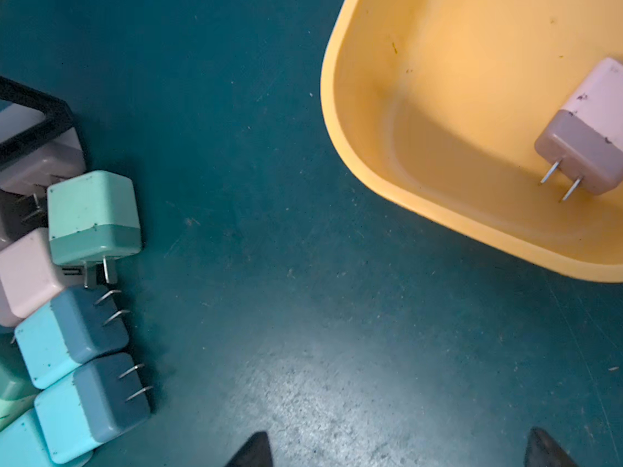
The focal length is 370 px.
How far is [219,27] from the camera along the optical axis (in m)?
0.264

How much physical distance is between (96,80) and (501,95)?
26.6cm

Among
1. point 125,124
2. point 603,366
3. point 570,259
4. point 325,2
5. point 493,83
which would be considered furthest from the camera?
point 125,124

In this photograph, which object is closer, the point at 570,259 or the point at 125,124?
the point at 570,259

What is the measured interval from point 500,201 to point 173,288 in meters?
0.203

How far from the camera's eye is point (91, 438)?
229 mm

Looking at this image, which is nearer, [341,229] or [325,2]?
[341,229]

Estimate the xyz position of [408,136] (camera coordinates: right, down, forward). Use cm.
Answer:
(5.7, -5.2, 20.8)

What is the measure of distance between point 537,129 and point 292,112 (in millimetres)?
144

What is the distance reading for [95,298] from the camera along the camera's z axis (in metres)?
0.254

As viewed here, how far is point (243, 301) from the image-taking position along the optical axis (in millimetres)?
235

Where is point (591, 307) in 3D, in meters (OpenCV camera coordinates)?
(0.145, 0.035, 0.165)

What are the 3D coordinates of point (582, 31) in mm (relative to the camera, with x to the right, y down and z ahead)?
(148, -104, 181)

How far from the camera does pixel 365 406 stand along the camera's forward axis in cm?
20.2

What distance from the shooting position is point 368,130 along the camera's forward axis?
196mm

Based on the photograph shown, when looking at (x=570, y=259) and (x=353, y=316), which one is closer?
(x=570, y=259)

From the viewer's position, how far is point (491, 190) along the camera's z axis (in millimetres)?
188

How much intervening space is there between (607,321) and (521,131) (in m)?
0.104

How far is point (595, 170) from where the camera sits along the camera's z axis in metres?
0.148

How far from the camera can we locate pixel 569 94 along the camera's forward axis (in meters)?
0.180

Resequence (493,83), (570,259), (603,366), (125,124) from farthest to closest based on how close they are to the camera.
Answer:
(125,124), (493,83), (603,366), (570,259)

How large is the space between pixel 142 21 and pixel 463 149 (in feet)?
0.755

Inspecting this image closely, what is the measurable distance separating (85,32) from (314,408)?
0.929 ft
